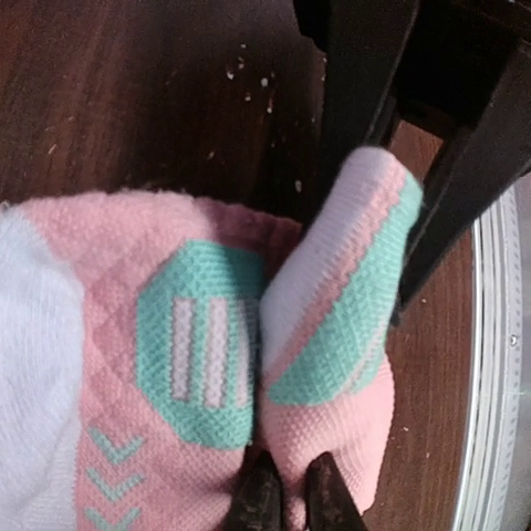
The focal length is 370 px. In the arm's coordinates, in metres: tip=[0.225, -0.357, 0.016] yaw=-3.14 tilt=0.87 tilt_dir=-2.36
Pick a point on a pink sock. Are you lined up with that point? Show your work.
Pink sock: at (325, 398)
Where the gripper would land if it went straight down: (259, 455)
Gap right in the image ≈ -0.010 m, ignoring height (the point only appears right of the landing spot because of the viewpoint)
Gap up in the image ≈ 0.024 m
Image right, in the arm's axes = (cos(yaw), sin(yaw)) = (cos(-3.14), sin(-3.14)) = (-1.000, -0.002)
Image up, in the arm's axes = (-sin(yaw), cos(yaw)) = (0.002, -1.000)
Move = gap right · image right + gap up · image up = -0.010 · (-1.000, -0.002) + 0.024 · (0.002, -1.000) = (0.010, -0.024) m
Goal = tip + move = (0.225, -0.357) + (0.010, -0.024) = (0.235, -0.381) m
Distance to move = √(0.010² + (-0.024)²) = 0.026 m
Lined up (within 0.02 m)? 0.026 ≥ 0.02, so no
